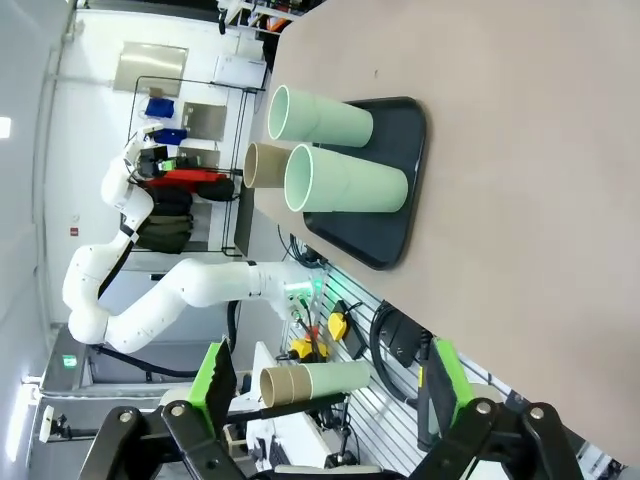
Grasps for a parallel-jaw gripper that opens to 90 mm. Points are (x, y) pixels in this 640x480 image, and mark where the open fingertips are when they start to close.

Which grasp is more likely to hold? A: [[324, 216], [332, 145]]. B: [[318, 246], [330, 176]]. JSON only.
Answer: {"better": "A", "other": "finger_hits_object"}

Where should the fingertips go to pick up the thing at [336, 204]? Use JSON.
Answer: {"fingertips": [[325, 216], [333, 145]]}

